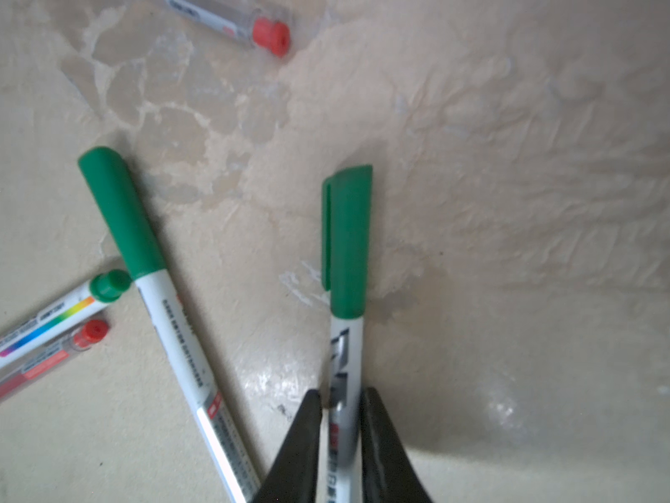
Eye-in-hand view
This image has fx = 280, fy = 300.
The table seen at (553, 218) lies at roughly 8 cm from the camera.
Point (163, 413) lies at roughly 12 cm from the camera.
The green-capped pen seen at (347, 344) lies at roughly 10 cm from the camera.
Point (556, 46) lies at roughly 7 cm from the camera.
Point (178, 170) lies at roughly 10 cm from the camera.
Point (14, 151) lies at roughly 11 cm from the camera.
